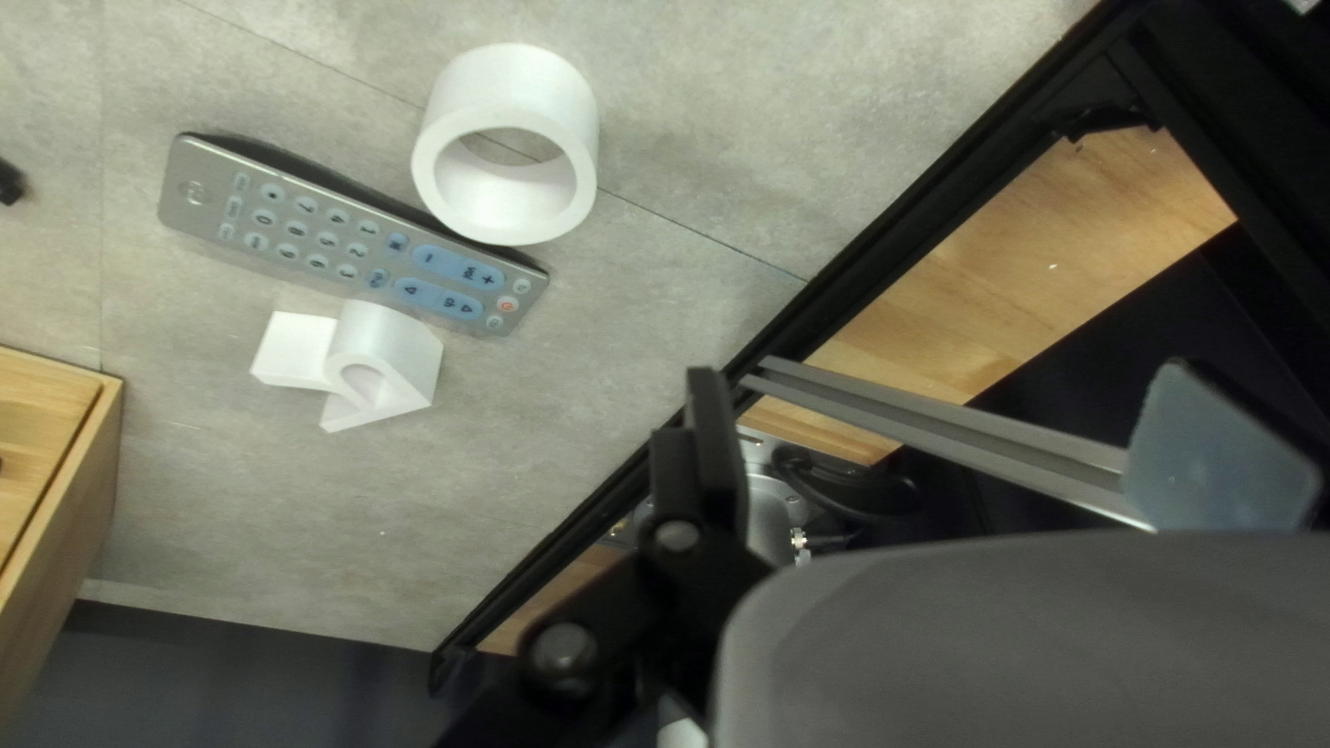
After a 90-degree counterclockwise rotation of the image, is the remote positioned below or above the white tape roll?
below
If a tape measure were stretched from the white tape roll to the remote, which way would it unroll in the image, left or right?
left
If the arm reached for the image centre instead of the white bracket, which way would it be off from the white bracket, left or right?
right
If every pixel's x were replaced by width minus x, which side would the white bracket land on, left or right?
right
